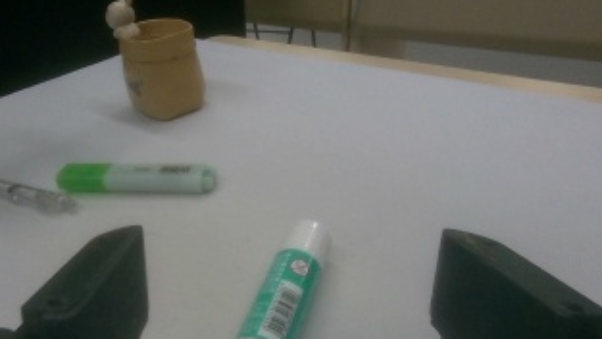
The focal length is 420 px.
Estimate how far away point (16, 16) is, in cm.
85.1
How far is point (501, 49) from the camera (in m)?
1.53
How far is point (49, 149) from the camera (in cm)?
38.6
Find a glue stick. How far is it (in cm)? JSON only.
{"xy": [279, 309], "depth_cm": 18.4}
